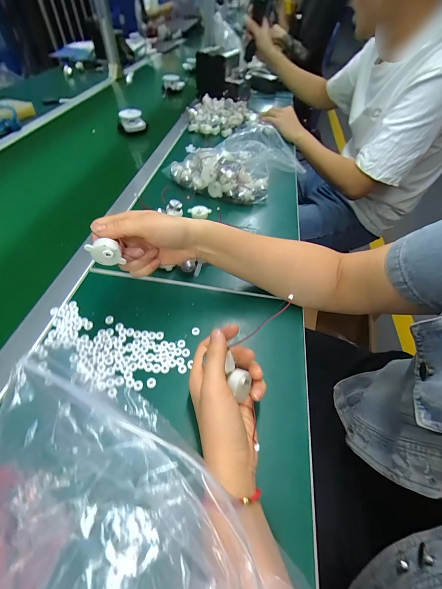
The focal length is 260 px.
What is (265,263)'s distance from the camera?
14.57 inches

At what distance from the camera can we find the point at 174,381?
322mm

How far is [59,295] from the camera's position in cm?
40.5

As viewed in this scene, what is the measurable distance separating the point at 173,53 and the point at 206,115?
174.3 centimetres

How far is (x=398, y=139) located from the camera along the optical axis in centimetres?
60.7

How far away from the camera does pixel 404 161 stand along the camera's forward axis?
0.625 meters

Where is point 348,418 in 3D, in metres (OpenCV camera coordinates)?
(0.221, 0.215, 0.453)

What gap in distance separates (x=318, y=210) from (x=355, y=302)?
62.4 cm

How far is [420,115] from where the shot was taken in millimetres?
568

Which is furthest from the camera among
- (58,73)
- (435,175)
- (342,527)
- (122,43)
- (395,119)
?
(122,43)

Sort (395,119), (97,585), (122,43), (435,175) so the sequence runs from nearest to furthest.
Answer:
(97,585) < (395,119) < (435,175) < (122,43)

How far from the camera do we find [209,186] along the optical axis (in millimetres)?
574

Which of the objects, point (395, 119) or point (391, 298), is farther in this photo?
point (395, 119)

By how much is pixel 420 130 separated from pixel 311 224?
0.344m

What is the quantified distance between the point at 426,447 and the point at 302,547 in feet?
0.465

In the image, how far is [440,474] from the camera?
0.728 feet

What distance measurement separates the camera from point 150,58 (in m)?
1.508

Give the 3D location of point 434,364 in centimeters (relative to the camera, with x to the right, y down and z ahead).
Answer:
(20.8, 6.8, 25.5)

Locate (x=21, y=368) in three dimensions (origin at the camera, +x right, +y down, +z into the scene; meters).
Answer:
(-0.153, 0.057, 0.201)

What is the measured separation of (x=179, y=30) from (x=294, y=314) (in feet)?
8.757

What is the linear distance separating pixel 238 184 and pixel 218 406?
1.528 feet

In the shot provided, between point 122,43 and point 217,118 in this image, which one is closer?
point 217,118

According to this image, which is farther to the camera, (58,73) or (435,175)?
(58,73)
